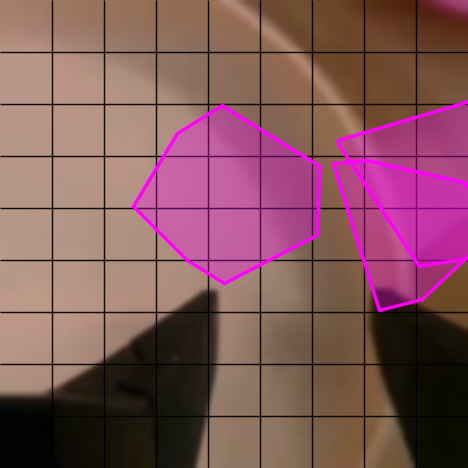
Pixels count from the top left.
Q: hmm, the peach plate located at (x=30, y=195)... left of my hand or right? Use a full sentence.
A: The side of the gripper that the peach plate located at (x=30, y=195) is on is the left.
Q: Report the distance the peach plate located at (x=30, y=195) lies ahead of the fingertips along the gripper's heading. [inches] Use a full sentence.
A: For the fingertips to be even with the peach plate located at (x=30, y=195), the arm must advance 1.2 in.
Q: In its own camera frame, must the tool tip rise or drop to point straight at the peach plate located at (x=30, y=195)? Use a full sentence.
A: In the wrist camera frame, the gripper points at the peach plate located at (x=30, y=195) by going up.
